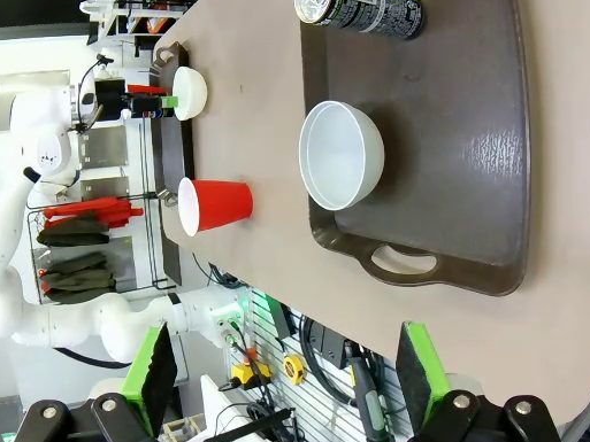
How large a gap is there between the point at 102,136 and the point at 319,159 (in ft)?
13.78

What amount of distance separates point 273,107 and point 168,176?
0.61m

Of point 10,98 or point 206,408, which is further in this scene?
point 10,98

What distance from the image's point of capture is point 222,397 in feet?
4.18

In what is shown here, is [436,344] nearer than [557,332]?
No

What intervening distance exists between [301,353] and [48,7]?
4629 mm

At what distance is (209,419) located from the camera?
1373mm

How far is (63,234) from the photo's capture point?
11.885ft

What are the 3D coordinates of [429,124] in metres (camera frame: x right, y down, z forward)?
(0.129, -0.092, 0.377)

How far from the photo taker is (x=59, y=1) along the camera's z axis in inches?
142.81

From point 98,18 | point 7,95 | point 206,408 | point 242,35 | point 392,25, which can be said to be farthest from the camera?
point 7,95

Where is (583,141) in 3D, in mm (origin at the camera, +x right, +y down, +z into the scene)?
(215, -58, 254)

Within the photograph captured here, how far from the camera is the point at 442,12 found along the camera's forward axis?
1.107ft

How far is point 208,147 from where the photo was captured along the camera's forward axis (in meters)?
0.85

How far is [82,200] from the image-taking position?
3.91m

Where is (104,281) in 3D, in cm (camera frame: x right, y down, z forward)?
(-191.9, 61.9, 387.0)

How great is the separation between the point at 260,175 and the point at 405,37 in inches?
14.39

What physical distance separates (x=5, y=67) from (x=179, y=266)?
297.3 centimetres

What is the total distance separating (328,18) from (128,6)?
3.15 m

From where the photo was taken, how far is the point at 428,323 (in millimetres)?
412

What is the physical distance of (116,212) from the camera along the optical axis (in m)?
3.92

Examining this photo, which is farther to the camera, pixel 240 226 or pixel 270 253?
pixel 240 226

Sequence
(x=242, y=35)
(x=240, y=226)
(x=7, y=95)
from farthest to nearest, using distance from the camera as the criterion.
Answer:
(x=7, y=95) > (x=240, y=226) > (x=242, y=35)
